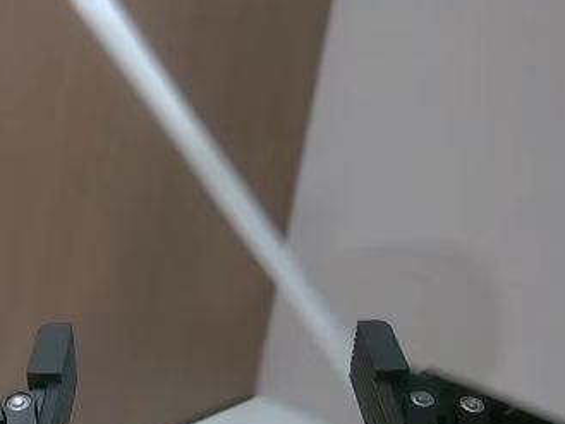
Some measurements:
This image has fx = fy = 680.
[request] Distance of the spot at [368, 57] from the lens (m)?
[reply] I'd say 0.865 m.
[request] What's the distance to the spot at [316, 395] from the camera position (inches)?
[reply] The spot at [316, 395] sits about 36.0 in away.
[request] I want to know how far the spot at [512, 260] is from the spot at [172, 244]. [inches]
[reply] ~15.5 in
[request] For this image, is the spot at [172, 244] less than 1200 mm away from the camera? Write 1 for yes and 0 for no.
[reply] 1
